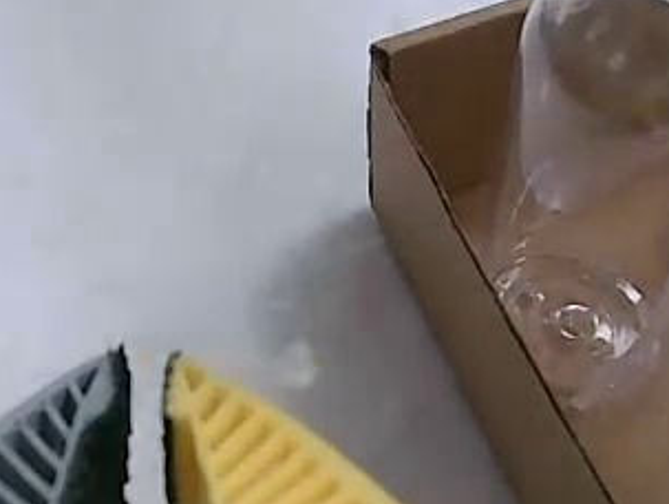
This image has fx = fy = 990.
<question>What's the camera's distance to the spot at (x=597, y=259)?</question>
<answer>It's about 0.233 m away.</answer>
<question>What's the camera's distance to the spot at (x=517, y=471)?</question>
<answer>Around 0.195 m.</answer>
<question>Would the spot at (x=466, y=323) be more than 0.083 m from the camera in this shot? Answer yes or no.</question>
<answer>yes</answer>
<question>Please estimate how far the spot at (x=155, y=259) lies from the spot at (x=466, y=323).</question>
<answer>That's roughly 0.081 m.</answer>
